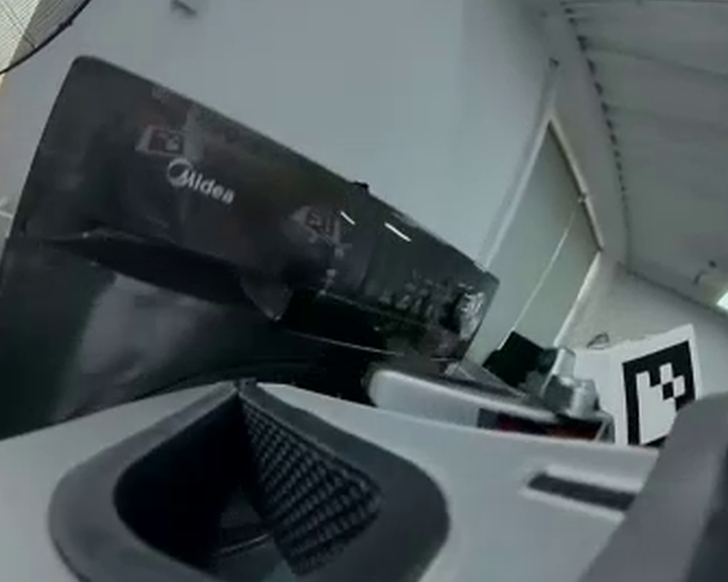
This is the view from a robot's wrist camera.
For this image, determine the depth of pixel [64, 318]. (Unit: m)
About 0.162 m.
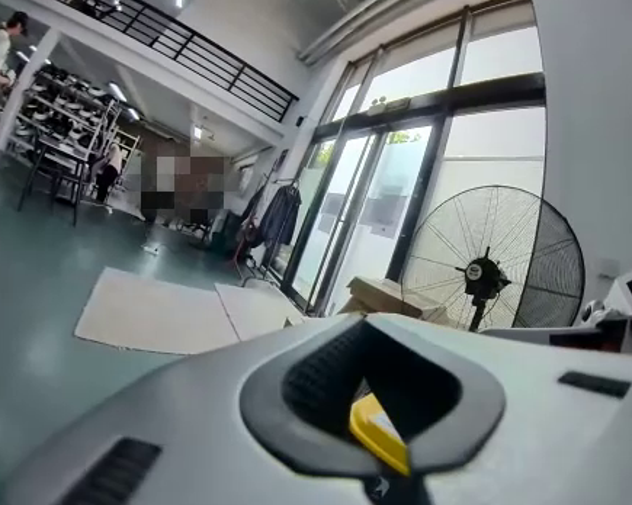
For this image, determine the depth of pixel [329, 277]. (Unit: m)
About 2.418 m.
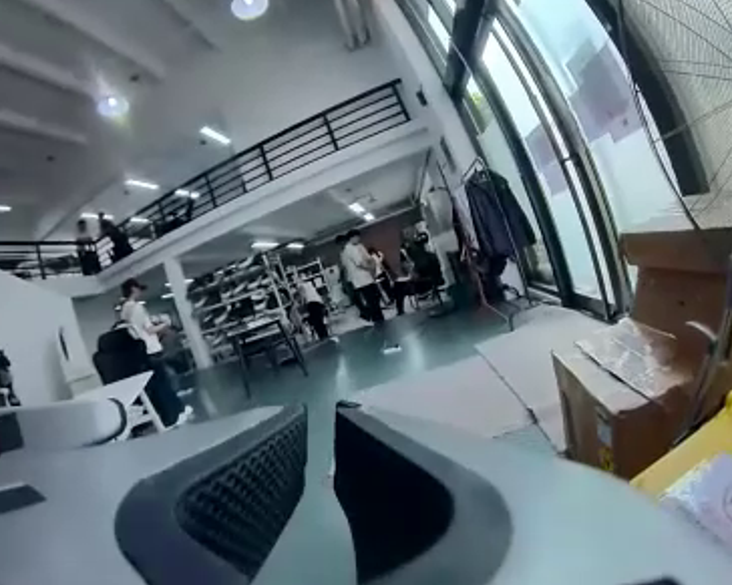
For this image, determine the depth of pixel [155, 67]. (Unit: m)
About 3.812 m.
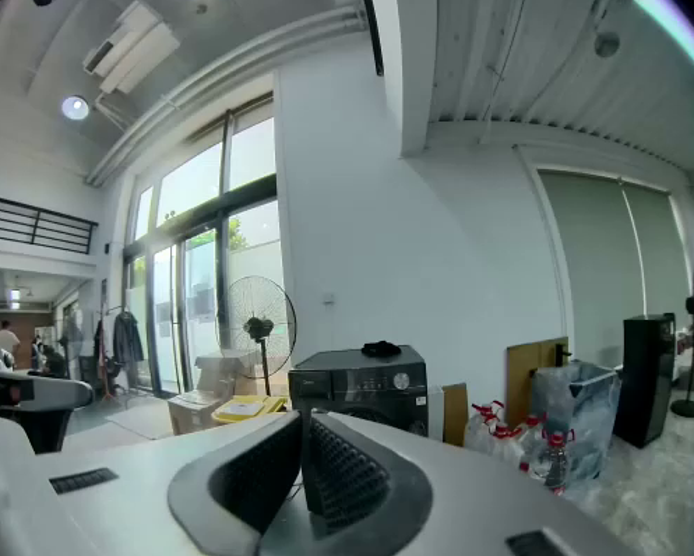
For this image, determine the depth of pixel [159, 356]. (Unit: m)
About 2.290 m.
